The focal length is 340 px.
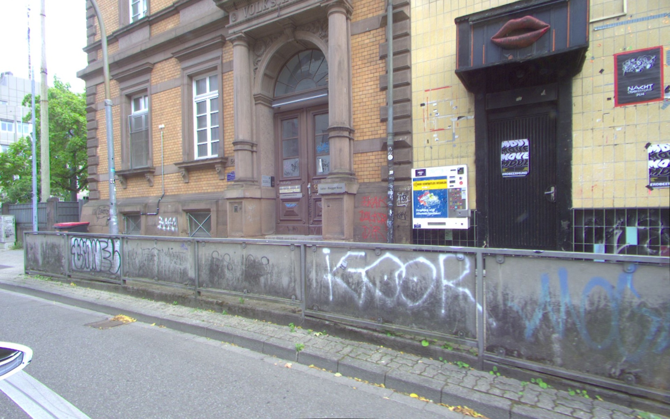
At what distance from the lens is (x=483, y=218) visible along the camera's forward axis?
595 cm

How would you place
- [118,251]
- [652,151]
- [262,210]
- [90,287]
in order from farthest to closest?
[262,210], [90,287], [118,251], [652,151]

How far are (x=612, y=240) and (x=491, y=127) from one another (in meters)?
2.47

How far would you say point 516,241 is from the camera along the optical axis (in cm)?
589

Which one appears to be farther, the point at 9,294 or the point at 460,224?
the point at 9,294

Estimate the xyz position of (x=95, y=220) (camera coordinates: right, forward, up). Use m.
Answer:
(-8.17, 11.65, -0.15)

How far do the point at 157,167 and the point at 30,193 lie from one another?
978 cm

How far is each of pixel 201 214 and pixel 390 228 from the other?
5.51 m

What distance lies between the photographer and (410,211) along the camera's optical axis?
6.35 meters

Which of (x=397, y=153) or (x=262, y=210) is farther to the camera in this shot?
(x=262, y=210)

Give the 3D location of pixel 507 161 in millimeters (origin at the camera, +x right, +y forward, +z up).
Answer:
(2959, 5881, 898)

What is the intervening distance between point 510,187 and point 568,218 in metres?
0.97

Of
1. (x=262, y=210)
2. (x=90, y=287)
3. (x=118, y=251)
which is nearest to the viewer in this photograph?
(x=118, y=251)

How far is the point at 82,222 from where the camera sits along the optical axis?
11.3 meters

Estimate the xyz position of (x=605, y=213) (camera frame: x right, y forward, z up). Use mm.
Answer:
(3982, 5053, 38)

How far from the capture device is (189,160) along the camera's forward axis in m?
9.61

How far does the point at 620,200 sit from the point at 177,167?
33.0ft

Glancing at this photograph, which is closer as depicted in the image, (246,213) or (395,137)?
(395,137)

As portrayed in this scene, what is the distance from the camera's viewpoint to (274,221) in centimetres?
868

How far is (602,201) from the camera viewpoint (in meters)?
5.16

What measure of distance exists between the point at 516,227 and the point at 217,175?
280 inches

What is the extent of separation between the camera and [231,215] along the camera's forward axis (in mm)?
8132

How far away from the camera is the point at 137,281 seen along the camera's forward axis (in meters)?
6.11
